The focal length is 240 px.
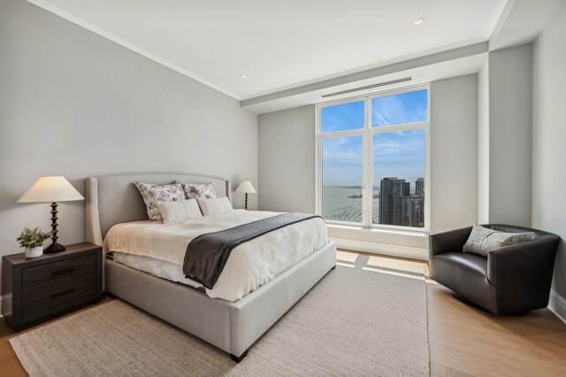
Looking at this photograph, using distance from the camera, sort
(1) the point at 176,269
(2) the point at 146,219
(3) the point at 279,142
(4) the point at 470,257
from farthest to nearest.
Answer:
(3) the point at 279,142, (2) the point at 146,219, (4) the point at 470,257, (1) the point at 176,269

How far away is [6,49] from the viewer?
2.16 meters

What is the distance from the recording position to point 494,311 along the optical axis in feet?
6.82

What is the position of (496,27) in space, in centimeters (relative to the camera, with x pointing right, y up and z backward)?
(231, 174, -260)

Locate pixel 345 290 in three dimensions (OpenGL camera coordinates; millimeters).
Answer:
(704, -1154, -2711)

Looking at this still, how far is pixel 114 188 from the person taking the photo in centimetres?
283

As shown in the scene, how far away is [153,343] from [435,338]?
2182 mm

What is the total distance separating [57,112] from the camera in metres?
2.47

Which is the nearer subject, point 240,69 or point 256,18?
point 256,18

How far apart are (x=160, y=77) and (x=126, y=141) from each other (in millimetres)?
1078

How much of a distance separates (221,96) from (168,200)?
241 centimetres

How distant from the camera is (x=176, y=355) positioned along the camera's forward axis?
5.54 feet

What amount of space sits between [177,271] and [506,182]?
3.70m

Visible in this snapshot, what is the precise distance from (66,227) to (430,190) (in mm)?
4840

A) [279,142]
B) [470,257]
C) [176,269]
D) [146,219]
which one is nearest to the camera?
[176,269]

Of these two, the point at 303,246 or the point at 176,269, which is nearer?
the point at 176,269

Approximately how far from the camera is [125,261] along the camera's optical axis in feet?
8.09

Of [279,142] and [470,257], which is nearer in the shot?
[470,257]

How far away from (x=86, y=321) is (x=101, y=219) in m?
1.07

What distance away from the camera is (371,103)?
14.4 feet

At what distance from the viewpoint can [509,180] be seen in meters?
2.82

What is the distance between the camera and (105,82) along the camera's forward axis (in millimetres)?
2855

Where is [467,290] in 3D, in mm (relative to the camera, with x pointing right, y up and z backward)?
(1783, -988, -2320)
